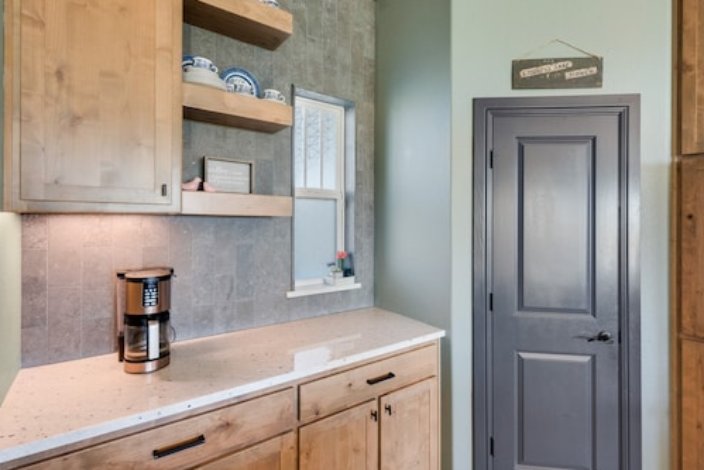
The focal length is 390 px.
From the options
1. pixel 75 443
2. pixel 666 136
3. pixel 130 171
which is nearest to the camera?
pixel 75 443

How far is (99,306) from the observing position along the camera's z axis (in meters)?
1.81

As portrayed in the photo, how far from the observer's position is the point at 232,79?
1.93 metres

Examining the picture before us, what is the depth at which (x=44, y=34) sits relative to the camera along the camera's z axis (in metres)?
1.35

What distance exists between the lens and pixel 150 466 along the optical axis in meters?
1.35

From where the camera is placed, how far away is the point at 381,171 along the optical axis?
8.58ft

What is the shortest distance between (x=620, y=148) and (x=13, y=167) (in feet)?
8.12

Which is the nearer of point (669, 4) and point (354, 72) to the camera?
point (669, 4)

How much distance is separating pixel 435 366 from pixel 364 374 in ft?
1.55

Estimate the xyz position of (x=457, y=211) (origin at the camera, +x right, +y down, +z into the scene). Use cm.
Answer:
(57, -13, 205)

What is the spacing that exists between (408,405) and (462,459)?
1.55 ft

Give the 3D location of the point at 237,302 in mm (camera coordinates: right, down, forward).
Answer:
(-592, 352, 2165)

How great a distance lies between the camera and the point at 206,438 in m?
1.44

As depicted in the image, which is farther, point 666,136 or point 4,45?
point 666,136

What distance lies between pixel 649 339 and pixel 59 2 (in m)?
2.86

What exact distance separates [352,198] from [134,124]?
1.37m

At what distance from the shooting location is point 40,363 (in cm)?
172

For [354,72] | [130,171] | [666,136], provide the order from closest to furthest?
[130,171]
[666,136]
[354,72]

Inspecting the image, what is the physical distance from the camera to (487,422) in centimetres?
207

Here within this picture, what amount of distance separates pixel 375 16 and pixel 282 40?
959mm

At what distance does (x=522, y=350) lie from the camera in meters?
2.02

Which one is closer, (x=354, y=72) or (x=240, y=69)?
(x=240, y=69)

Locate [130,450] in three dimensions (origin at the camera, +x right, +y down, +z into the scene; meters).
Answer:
(-0.67, 0.66, 1.32)
